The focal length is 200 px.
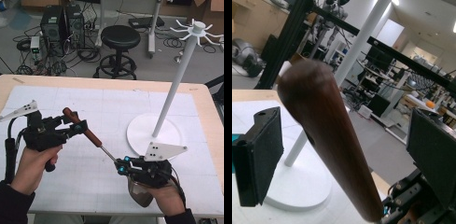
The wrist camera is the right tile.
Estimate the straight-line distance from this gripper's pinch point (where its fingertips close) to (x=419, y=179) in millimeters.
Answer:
177

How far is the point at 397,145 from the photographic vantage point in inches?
127.69

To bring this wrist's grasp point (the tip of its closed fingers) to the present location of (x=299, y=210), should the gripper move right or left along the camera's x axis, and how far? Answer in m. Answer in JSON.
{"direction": "left", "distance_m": 0.075}

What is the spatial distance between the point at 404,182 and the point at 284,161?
25.1 centimetres

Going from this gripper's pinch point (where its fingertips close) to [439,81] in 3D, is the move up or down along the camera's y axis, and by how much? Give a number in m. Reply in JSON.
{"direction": "up", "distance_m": 0.154}

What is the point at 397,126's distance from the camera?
4121 mm

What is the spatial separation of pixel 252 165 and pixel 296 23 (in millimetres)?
1412

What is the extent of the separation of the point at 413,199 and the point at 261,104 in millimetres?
487

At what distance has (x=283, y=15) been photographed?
321.8cm

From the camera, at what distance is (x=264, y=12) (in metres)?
2.812

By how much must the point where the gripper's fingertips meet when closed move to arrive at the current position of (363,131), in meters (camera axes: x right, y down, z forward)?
(0.270, 0.268, 2.846)

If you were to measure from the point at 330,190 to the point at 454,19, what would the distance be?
5.282m

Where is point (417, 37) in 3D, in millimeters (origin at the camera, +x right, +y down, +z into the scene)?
(1717, -1754, 4941)

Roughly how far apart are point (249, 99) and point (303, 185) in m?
0.334

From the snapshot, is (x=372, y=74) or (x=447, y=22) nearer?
(x=372, y=74)

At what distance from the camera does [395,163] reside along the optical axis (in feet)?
8.357

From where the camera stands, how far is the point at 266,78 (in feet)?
4.654

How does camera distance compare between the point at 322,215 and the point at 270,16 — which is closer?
the point at 322,215

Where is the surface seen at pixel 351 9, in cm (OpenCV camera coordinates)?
(15.8, -211.1, 419.9)

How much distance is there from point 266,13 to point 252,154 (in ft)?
10.892

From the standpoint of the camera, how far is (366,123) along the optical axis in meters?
3.338

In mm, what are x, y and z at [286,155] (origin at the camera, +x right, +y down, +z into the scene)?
(-125, 94, 430)

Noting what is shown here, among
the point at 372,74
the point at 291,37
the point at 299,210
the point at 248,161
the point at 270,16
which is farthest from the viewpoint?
the point at 372,74

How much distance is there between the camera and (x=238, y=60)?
2281mm

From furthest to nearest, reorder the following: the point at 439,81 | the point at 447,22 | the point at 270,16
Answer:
the point at 447,22
the point at 270,16
the point at 439,81

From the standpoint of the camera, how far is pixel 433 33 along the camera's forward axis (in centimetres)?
479.6

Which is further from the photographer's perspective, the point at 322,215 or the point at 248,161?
the point at 322,215
